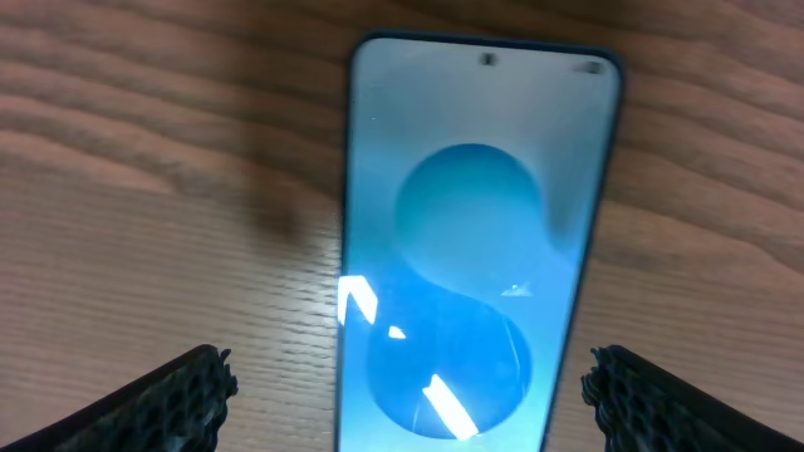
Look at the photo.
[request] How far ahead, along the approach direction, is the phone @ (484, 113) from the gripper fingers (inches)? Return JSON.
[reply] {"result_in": 1.7}
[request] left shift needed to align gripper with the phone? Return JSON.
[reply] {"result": false}
